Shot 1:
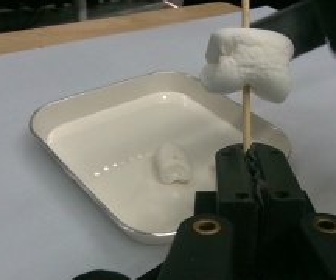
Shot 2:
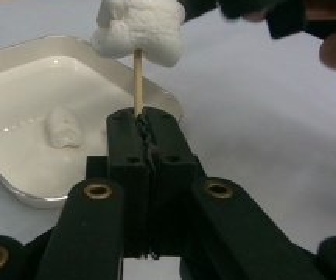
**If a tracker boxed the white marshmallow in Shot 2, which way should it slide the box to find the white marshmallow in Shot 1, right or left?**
right

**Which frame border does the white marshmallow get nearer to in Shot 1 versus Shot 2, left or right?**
right

